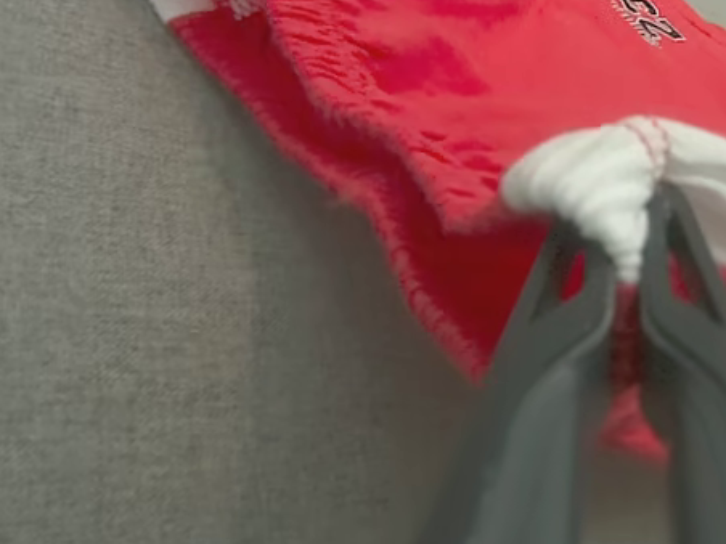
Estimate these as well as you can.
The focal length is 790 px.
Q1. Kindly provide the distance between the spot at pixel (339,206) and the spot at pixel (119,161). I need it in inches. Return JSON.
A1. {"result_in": 2.0}

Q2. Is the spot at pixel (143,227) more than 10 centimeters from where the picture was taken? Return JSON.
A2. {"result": true}

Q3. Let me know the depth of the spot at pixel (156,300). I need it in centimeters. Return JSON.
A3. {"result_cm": 18.2}

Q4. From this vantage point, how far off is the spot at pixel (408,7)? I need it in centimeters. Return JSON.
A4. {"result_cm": 21.7}

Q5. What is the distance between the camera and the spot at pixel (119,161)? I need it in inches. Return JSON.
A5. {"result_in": 7.7}

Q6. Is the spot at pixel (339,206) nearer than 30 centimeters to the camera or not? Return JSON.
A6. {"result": true}

